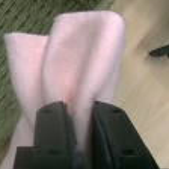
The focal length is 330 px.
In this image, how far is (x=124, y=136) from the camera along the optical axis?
0.084 metres

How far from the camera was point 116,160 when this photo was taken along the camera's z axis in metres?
0.076

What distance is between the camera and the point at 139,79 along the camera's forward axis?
0.375 meters

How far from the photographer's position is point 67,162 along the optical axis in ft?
0.245

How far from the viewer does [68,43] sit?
0.352ft

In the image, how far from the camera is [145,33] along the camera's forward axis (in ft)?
1.272

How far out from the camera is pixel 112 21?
105 mm

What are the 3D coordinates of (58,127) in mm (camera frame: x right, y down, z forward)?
(-7, 12, 87)

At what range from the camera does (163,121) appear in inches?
14.86

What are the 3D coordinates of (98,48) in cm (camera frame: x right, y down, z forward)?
(0.4, -1.1, 10.2)

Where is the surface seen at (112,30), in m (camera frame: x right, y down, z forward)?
(0.008, -0.016, 0.104)

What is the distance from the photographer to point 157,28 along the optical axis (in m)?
0.395
